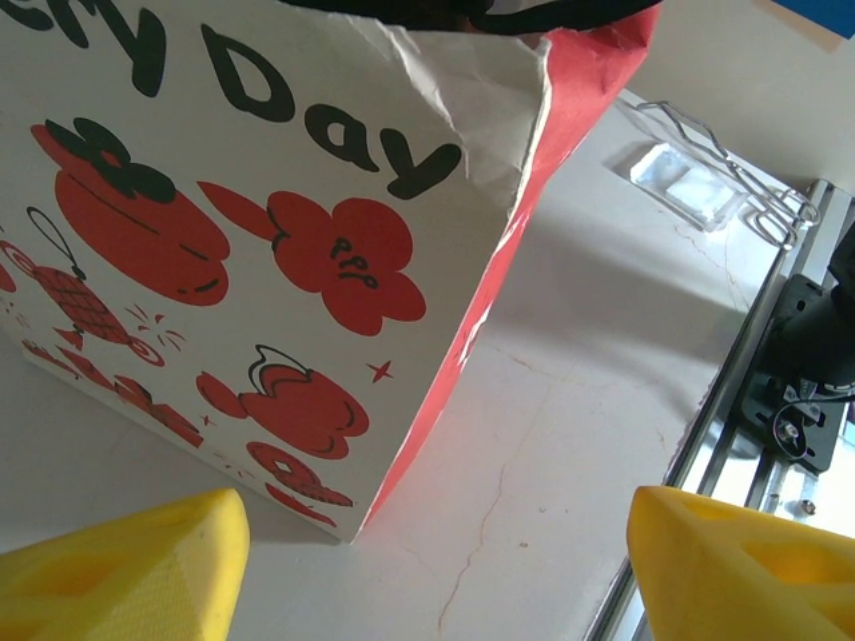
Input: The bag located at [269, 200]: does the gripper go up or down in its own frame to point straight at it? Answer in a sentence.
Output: To aim directly at the bag located at [269, 200], the end effector must shift, in its own frame, up.
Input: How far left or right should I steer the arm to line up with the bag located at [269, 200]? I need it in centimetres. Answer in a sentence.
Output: Taken left-right from the claw, the bag located at [269, 200] is located 3.6 cm left.
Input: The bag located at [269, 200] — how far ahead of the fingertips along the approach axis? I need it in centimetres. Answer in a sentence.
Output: The forward offset of the bag located at [269, 200] from the gripper's fingertips along the gripper's axis is 4.4 cm.
